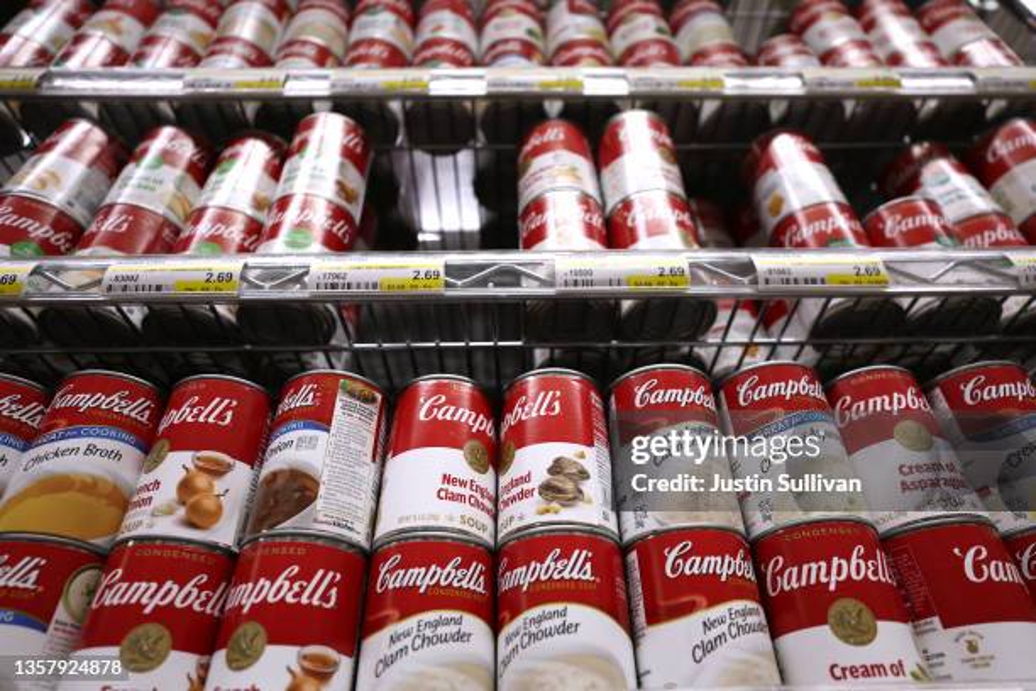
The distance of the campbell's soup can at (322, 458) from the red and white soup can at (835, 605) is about 296 millimetres.
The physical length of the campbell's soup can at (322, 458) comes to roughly 96 millimetres.
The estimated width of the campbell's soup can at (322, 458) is 68 millimetres.
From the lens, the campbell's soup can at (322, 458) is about 527 millimetres away.
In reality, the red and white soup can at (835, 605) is 75 millimetres wide.
